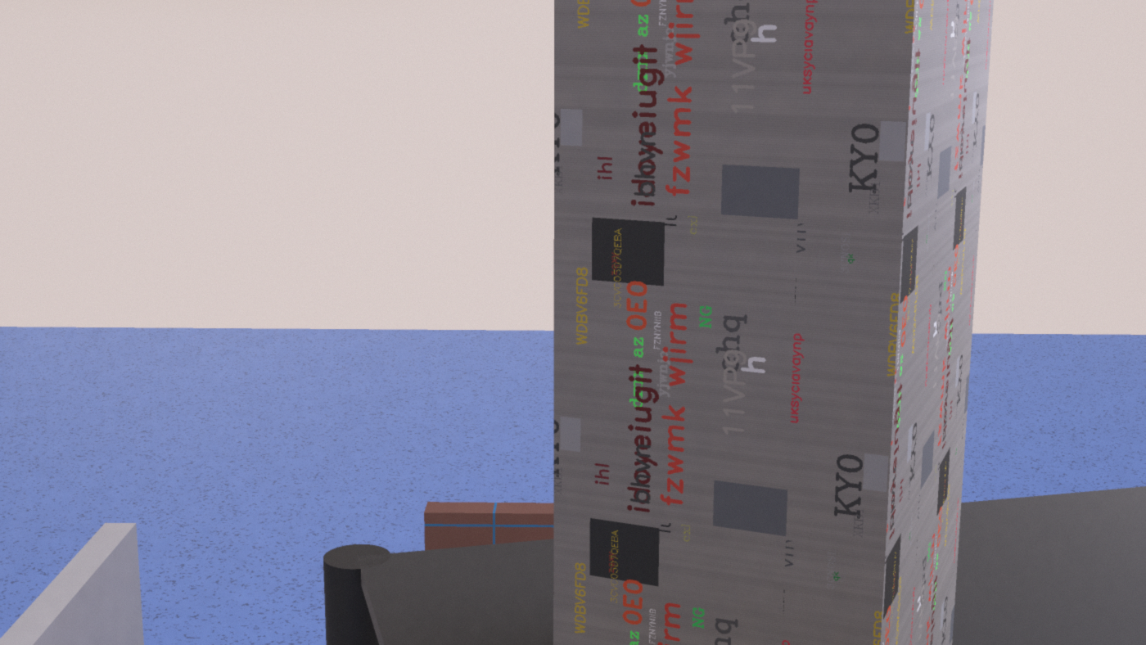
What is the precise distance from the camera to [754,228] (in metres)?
0.267

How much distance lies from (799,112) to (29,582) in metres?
2.777

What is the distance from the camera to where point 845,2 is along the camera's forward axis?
252 mm

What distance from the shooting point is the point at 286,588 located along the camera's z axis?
2.757 metres

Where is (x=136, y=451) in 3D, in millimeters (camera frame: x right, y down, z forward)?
(-1037, 306, 3555)

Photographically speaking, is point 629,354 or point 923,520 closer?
point 629,354

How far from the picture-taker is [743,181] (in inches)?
10.45

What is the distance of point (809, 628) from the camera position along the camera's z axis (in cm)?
27.8

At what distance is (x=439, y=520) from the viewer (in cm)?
93.7

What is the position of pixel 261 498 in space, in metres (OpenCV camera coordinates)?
(-0.673, 0.381, 3.232)

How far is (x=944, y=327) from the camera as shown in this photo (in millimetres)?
312

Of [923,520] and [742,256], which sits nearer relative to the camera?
[742,256]

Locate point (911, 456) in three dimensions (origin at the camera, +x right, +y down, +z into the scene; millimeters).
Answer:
(65, 26, 287)

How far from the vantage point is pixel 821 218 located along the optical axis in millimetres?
262

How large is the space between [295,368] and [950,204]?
411.5 centimetres

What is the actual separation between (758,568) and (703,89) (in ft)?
0.293

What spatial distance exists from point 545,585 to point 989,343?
4440 mm

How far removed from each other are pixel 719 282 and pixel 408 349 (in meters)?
4.321

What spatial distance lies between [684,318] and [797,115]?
0.140 feet

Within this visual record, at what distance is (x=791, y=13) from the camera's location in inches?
10.09
